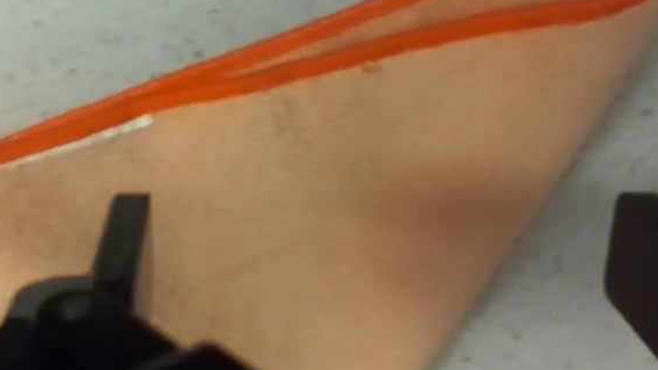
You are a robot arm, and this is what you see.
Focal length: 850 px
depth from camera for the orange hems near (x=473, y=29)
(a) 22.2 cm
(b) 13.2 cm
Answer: a
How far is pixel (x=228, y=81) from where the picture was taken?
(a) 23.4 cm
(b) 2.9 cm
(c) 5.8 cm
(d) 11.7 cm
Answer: a
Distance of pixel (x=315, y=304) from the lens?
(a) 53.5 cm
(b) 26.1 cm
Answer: b
